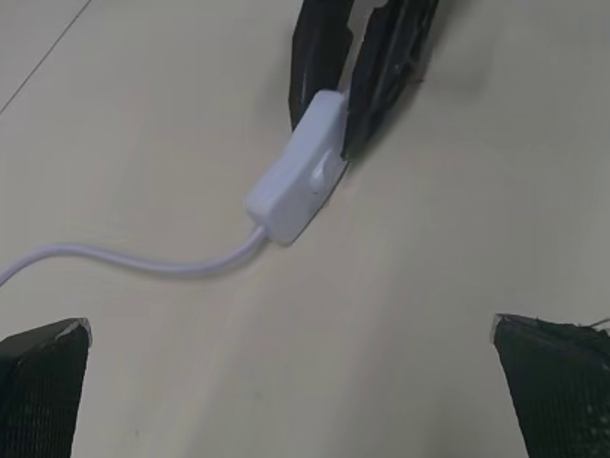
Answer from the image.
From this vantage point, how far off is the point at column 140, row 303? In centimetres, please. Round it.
About 23 centimetres.

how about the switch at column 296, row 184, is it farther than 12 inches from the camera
No.

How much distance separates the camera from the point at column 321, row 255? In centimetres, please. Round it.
About 22 centimetres.

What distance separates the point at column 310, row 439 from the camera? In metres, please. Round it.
About 0.18 metres.

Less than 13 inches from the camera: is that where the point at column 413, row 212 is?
Yes.

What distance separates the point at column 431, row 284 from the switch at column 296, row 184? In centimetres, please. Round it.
About 6 centimetres.

